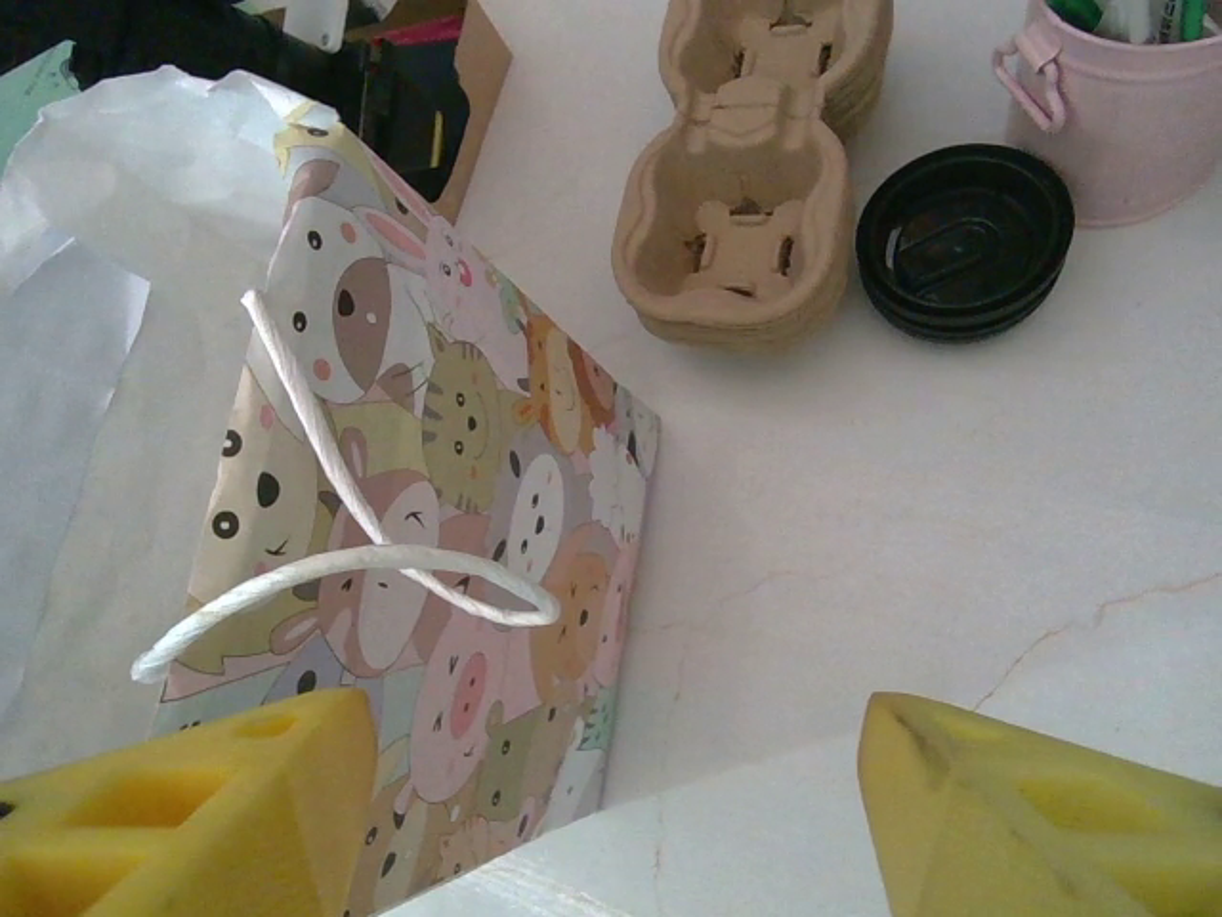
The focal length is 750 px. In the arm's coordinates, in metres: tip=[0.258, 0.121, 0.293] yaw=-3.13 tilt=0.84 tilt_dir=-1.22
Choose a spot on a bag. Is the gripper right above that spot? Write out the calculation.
Bag: pixel (489, 444)
Spot straight below the gripper: (826, 705)
Gap right in the image: about -0.081 m
Gap up in the image: about 0.080 m
Image right, in the arm's axes = (cos(yaw), sin(yaw)) = (cos(-3.13), sin(-3.13)) = (-1.000, -0.012)
Image up, in the arm's axes = (-sin(yaw), cos(yaw)) = (0.012, -1.000)
Move = gap right * image right + gap up * image up = -0.081 * (-1.000, -0.012) + 0.080 * (0.012, -1.000) = (0.082, -0.079) m
New position = tip + move = (0.258, 0.121) + (0.082, -0.079) = (0.340, 0.042) m
Length of the move = sqrt(0.082^2 + (-0.079)^2) = 0.114 m
Lined up (within 0.02 m)? 0.114 >= 0.02, so no
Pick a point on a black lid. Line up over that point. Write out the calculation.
Black lid: pixel (965, 234)
Spot straight below the gripper: (826, 705)
Gap right in the image: about 0.084 m
Gap up in the image: about 0.213 m
Image right, in the arm's axes = (cos(yaw), sin(yaw)) = (cos(-3.13), sin(-3.13)) = (-1.000, -0.012)
Image up, in the arm's axes = (-sin(yaw), cos(yaw)) = (0.012, -1.000)
Move = gap right * image right + gap up * image up = 0.084 * (-1.000, -0.012) + 0.213 * (0.012, -1.000) = (-0.081, -0.214) m
New position = tip + move = (0.258, 0.121) + (-0.081, -0.214) = (0.177, -0.093) m
Length of the move = sqrt((-0.081)^2 + (-0.214)^2) = 0.229 m
Already lined up (within 0.02 m)? 0.229 >= 0.02, so no
